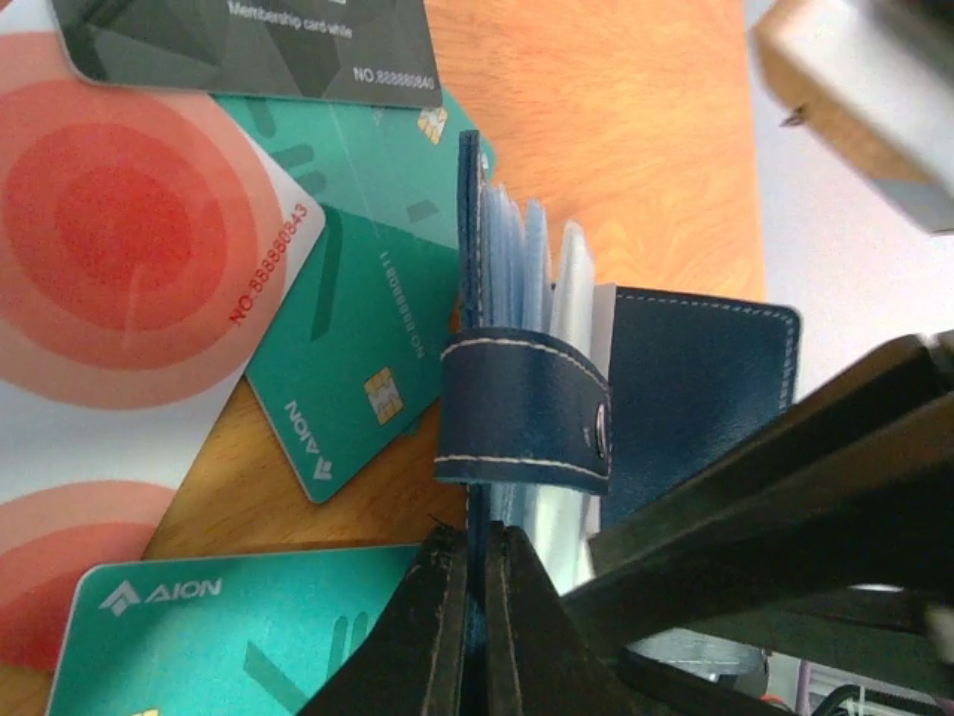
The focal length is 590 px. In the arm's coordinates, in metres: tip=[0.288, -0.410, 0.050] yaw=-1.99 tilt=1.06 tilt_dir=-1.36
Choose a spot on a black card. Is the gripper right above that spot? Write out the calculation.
Black card: at (346, 51)
Where the gripper would land: (476, 560)
Gap right in the picture ~ -0.001 m
Gap up in the picture ~ 0.098 m
Picture right, in the arm's axes = (cos(yaw), sin(yaw)) = (cos(-1.99), sin(-1.99)) = (-0.407, -0.913)
Picture up, in the arm's axes = (-sin(yaw), cos(yaw)) = (0.913, -0.407)
Move = gap right * picture right + gap up * picture up = -0.001 * (-0.407, -0.913) + 0.098 * (0.913, -0.407) = (0.090, -0.039) m
Target = tip + move = (0.288, -0.410) + (0.090, -0.039) = (0.378, -0.449) m
Length of the move = sqrt(0.090**2 + (-0.039)**2) = 0.098 m
Lined up (within 0.02 m)? 0.098 >= 0.02, so no
